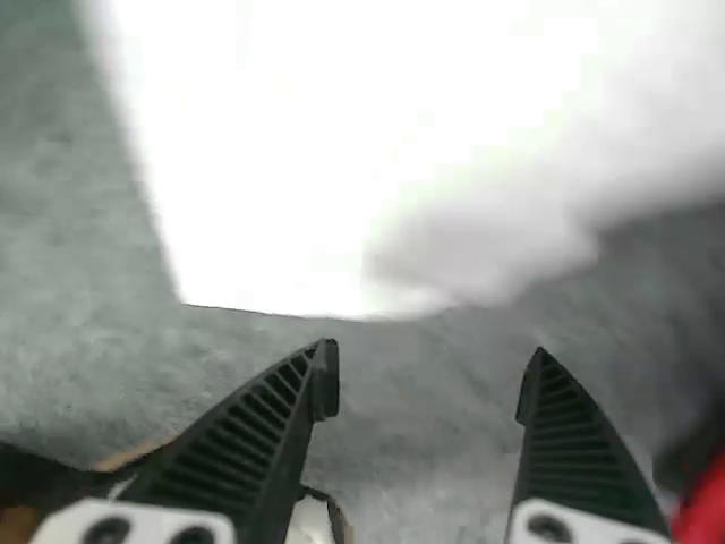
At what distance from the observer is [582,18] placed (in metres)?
0.125

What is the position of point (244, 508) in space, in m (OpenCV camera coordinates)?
(-0.020, 0.037, 0.081)

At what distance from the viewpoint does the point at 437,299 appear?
0.170m

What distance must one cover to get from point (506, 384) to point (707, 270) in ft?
0.244

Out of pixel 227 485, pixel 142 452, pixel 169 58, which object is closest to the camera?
pixel 227 485

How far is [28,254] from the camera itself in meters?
0.171

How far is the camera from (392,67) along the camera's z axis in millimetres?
134

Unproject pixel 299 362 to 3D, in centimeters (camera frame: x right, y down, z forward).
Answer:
(-1.8, 2.1, 12.1)

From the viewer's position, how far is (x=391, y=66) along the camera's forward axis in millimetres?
134

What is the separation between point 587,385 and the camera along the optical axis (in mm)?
185

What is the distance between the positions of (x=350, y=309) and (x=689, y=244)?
0.107 m

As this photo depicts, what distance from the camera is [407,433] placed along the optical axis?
0.205m

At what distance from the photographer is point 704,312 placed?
0.166m

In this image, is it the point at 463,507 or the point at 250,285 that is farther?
the point at 463,507

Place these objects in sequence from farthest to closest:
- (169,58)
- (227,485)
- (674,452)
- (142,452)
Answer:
(142,452)
(674,452)
(169,58)
(227,485)

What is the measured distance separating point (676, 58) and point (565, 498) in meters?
0.111

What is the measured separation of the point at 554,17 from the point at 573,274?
7.5cm

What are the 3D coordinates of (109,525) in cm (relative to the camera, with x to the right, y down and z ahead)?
(-3.7, 3.5, 7.1)

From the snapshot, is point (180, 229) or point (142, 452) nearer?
point (180, 229)

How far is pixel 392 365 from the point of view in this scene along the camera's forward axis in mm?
186

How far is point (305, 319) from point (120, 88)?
8.9 cm

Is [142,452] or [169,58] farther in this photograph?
[142,452]

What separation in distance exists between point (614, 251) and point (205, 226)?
0.416 ft
